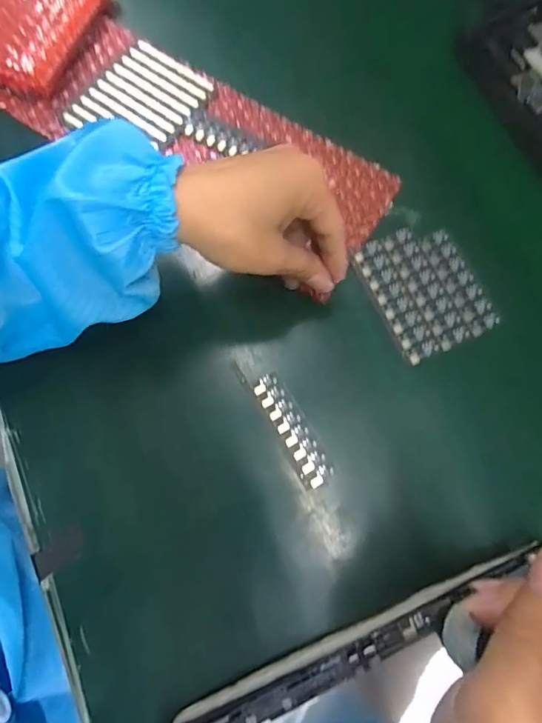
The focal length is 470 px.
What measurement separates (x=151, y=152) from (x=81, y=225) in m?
0.060

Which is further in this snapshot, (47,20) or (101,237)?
(47,20)

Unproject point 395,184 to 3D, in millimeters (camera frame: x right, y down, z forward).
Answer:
(95, -135, 358)

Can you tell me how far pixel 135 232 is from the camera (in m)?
0.232

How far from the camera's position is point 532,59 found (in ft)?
1.228

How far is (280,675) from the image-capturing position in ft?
0.846

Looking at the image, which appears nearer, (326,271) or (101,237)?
(101,237)

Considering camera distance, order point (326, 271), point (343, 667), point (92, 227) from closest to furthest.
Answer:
point (92, 227) → point (343, 667) → point (326, 271)

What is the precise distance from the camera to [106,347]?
1.252 ft

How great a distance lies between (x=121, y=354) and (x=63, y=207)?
0.181 meters

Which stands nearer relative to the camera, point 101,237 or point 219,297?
point 101,237

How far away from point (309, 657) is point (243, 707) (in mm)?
42

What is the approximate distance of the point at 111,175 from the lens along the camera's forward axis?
0.233m

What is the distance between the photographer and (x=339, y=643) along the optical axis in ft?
0.864

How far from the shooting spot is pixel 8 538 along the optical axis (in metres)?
0.334

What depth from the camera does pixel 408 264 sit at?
0.341 m

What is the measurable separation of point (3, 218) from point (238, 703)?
0.917 feet

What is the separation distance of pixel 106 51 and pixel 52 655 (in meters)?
0.463

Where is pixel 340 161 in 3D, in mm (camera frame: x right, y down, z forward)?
(53, -154, 361)

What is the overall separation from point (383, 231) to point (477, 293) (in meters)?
0.082

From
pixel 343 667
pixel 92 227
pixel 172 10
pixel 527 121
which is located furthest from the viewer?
pixel 172 10

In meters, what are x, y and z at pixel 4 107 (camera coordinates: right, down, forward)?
(-0.215, -0.204, 0.377)

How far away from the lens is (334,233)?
27.8 cm
